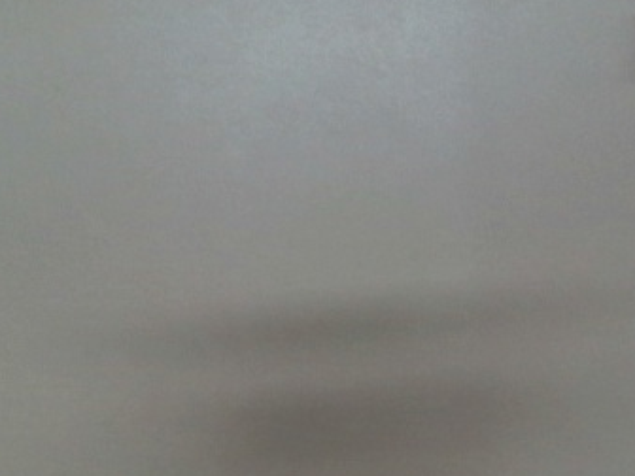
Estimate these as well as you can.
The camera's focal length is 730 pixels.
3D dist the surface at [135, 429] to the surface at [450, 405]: 26.0 centimetres
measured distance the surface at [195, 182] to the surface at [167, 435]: 21.0 centimetres
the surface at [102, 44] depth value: 56.8 centimetres
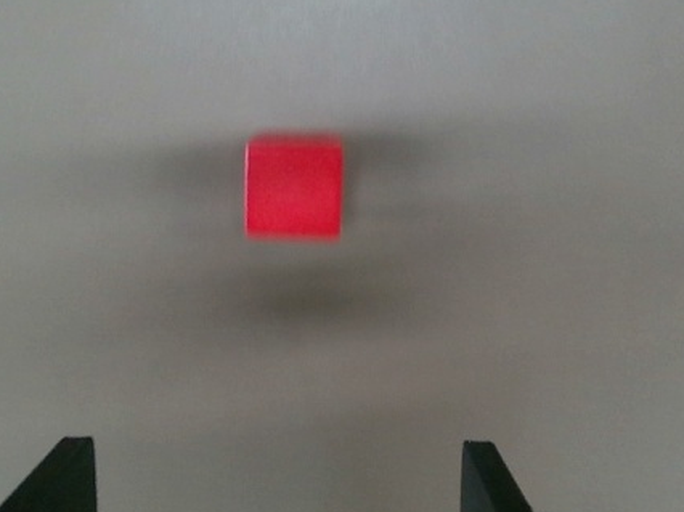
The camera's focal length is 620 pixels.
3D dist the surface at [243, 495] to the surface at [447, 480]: 13.5 centimetres
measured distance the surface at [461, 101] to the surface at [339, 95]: 6.8 centimetres
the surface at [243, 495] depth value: 41.9 centimetres
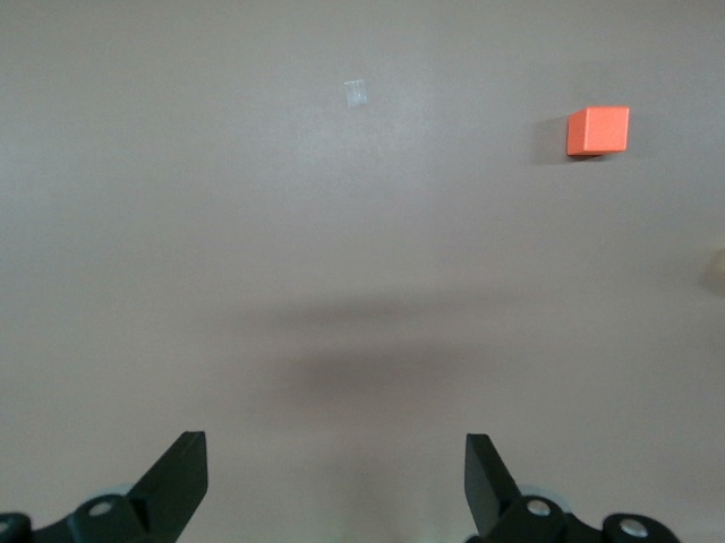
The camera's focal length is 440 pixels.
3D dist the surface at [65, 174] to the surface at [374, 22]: 43.8 centimetres
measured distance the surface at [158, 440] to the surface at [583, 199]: 67.0 centimetres
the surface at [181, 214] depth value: 57.0 centimetres
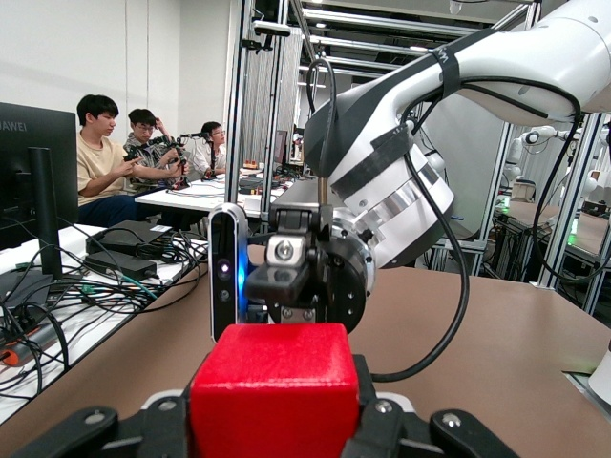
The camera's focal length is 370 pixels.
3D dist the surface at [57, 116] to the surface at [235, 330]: 111.3 centimetres
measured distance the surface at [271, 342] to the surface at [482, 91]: 35.7 centimetres
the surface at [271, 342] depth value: 13.7 centimetres
